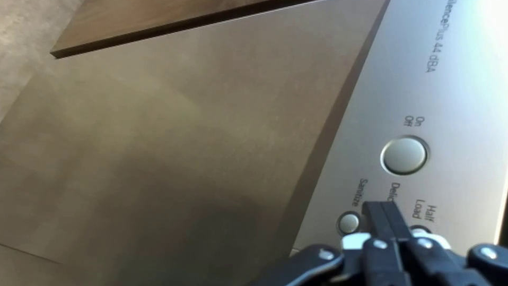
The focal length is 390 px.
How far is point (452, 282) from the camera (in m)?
0.10
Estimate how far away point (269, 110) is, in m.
0.29
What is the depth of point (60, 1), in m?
0.66
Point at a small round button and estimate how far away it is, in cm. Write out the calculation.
Pixel: (404, 154)
Opposite edges: (382, 156), (426, 156)
Span in pixels = 426 - 382 = 44 px
True span: about 2.3 cm
Distance from the camera = focal length * true span / span in pixels = 390 * 2.3 / 44 = 20.4 cm
